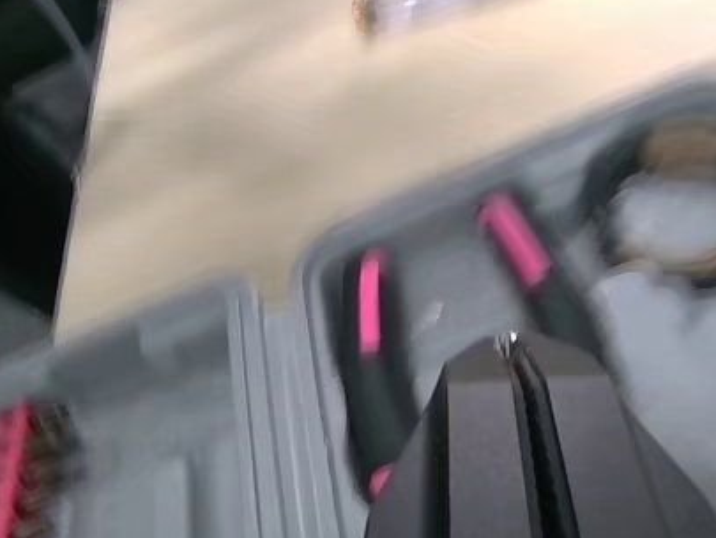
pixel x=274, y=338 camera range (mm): 183
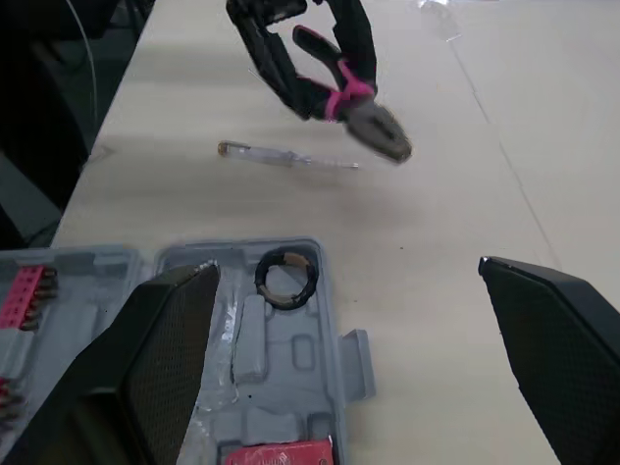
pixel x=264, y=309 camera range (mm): 269
